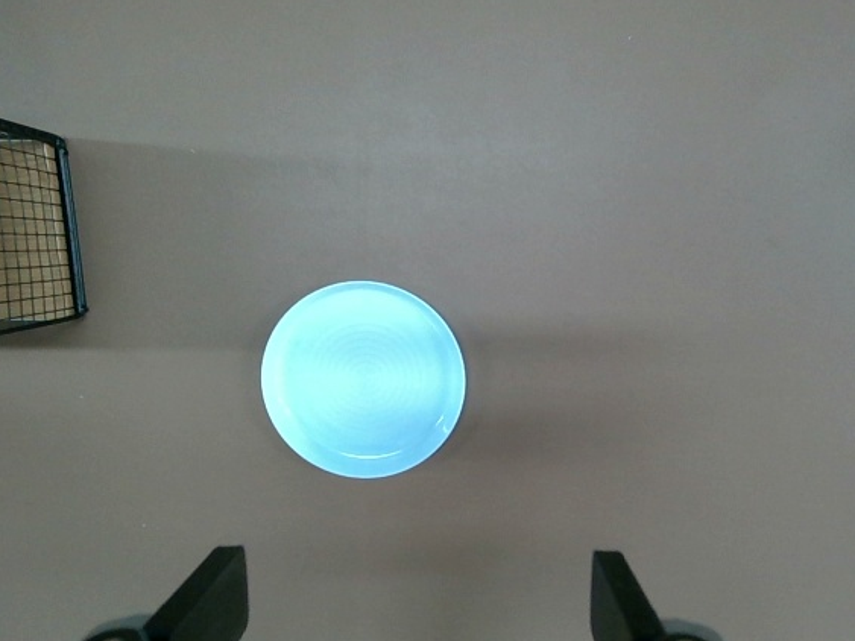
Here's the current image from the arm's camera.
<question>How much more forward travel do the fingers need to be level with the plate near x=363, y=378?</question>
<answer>38.9 cm</answer>
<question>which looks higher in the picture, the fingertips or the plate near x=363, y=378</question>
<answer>the plate near x=363, y=378</answer>
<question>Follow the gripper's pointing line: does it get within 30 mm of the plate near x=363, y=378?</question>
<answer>no</answer>
